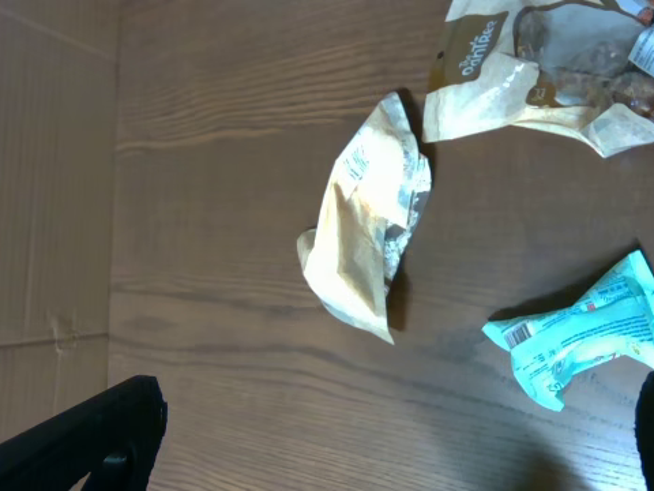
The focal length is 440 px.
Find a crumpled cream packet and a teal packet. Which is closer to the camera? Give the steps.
Crumpled cream packet: pixel (369, 217), depth: about 40.0 cm
Teal packet: pixel (587, 334), depth: about 30.2 cm
Compare the depths: 30.2 < 40.0
Closer: teal packet
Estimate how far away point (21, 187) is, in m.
0.531
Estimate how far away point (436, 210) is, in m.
0.399
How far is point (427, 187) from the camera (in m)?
0.393
